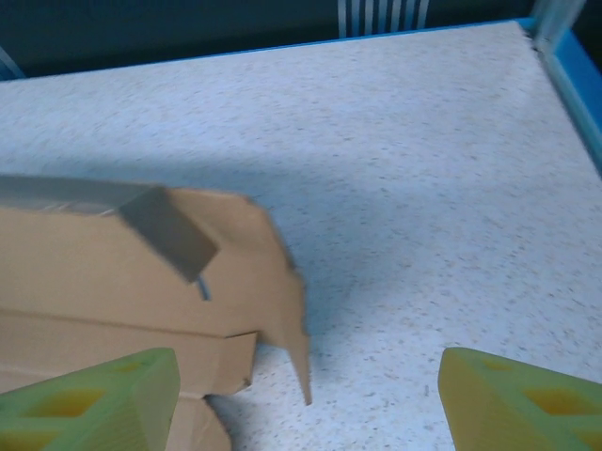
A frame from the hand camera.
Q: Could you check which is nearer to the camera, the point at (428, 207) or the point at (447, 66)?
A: The point at (428, 207) is closer to the camera.
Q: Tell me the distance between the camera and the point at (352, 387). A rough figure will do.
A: 29 cm or so.
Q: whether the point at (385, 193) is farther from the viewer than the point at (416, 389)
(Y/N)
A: Y.
